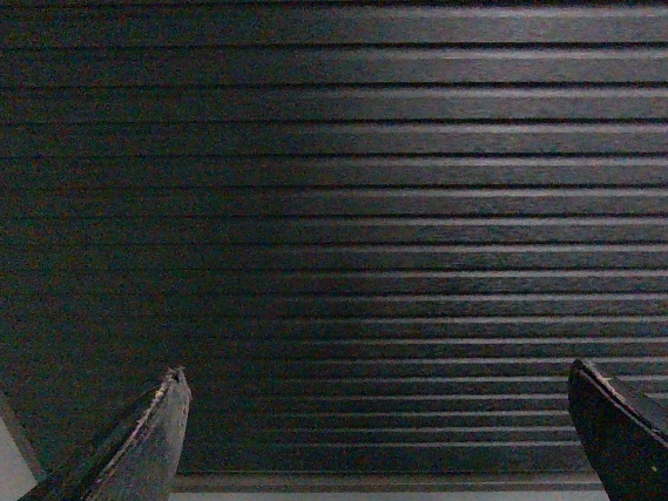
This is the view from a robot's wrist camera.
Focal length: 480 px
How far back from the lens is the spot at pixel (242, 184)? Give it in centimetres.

32.8 cm

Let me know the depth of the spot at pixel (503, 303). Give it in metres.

0.378 m

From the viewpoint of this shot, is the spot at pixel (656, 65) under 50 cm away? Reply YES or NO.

YES

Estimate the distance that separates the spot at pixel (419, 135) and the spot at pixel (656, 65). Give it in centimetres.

14.8 cm

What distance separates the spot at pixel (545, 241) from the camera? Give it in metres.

0.352 m

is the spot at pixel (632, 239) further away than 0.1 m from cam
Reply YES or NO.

YES

